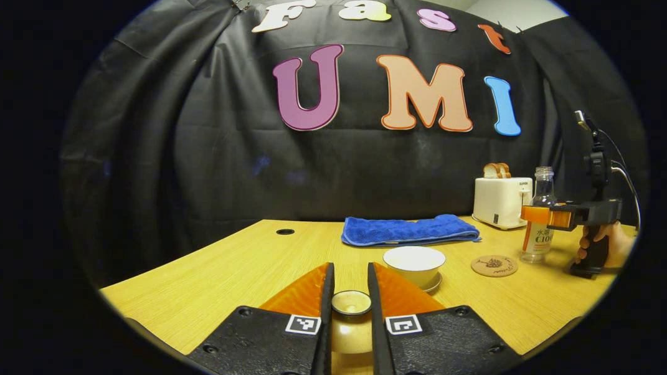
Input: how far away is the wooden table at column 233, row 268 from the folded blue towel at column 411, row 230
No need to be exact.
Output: Roughly 37 cm
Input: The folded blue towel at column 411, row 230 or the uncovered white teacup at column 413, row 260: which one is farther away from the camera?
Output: The folded blue towel
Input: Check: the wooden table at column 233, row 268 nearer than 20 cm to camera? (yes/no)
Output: No
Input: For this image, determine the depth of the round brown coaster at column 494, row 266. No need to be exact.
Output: Roughly 24 cm
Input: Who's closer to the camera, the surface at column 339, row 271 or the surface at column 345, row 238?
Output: The surface at column 339, row 271
